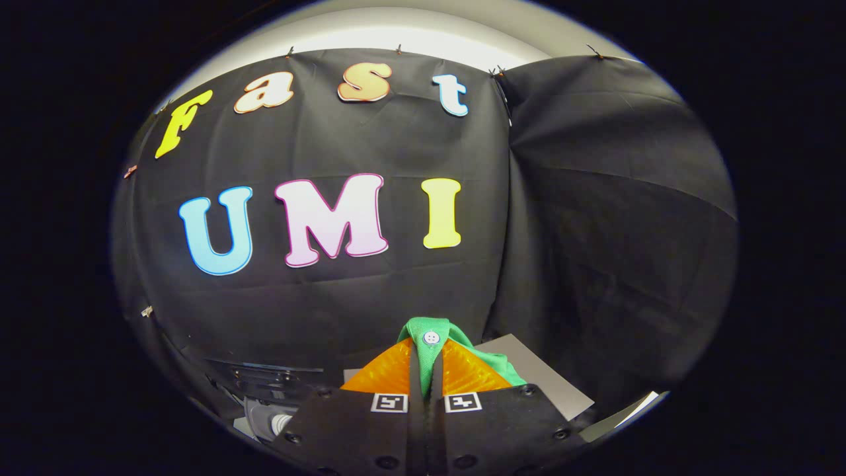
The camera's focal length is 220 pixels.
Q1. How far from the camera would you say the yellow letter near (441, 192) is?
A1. 0.808 metres

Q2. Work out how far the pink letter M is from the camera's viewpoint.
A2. 0.672 metres

